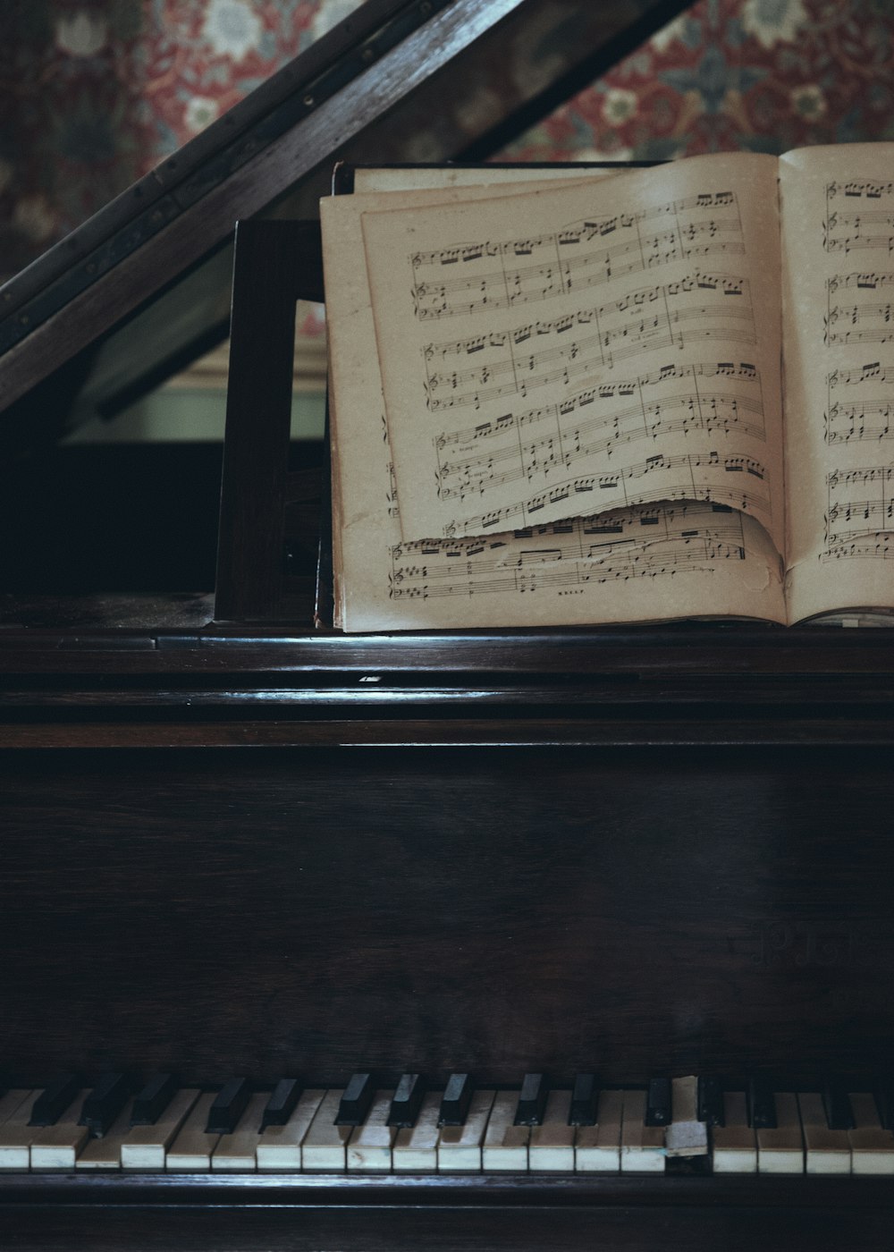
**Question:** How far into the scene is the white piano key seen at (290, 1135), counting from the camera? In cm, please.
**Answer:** 99.5

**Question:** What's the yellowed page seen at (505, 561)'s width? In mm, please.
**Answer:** 268

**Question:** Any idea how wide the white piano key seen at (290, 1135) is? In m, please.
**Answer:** 0.019

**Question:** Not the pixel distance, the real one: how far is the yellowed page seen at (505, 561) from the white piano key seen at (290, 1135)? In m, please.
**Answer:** 0.327

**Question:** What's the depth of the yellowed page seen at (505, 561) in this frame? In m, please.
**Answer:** 1.034

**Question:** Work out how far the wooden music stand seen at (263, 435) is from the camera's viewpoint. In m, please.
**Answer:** 1.080

